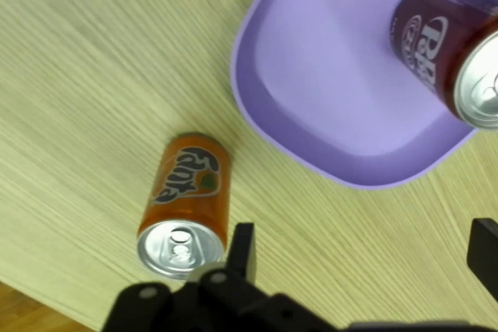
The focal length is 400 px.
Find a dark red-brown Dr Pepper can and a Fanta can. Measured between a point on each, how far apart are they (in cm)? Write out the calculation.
Dark red-brown Dr Pepper can: pixel (481, 49), depth ~ 18.2 cm
Fanta can: pixel (181, 234), depth ~ 24.2 cm
Offset in the image plane ~ 17.8 cm
Depth offset = 24.2 - 18.2 = 6.0 cm
Distance = sqrt(offset in the image plane**2 + depth offset**2) = sqrt(17.8**2 + 6.0**2) = 18.8 cm
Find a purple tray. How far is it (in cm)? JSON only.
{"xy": [334, 101], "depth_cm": 30.5}
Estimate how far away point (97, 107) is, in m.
0.297
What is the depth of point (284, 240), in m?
0.394
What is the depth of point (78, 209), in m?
0.352
